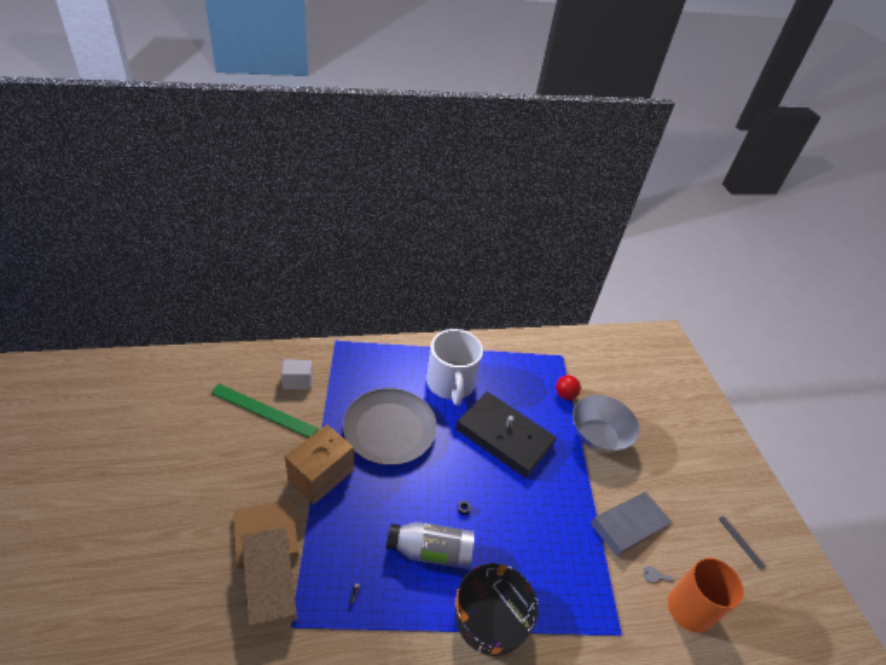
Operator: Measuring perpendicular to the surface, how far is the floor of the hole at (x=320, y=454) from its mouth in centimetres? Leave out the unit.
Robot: 0.5
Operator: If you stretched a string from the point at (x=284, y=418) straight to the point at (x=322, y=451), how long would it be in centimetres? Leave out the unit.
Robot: 11.9
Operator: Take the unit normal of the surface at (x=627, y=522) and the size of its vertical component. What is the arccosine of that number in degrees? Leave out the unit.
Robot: 10
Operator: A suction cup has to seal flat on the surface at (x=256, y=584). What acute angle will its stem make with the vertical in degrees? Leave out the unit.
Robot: 10
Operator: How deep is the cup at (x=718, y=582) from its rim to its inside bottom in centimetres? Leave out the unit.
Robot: 7.6
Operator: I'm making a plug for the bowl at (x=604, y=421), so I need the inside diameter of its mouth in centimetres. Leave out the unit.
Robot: 9.7
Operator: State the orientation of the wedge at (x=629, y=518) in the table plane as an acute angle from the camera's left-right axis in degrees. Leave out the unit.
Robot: 31
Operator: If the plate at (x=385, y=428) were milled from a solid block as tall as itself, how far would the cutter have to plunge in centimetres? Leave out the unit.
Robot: 1.3
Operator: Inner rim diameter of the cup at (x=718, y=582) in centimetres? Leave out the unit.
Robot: 5.4
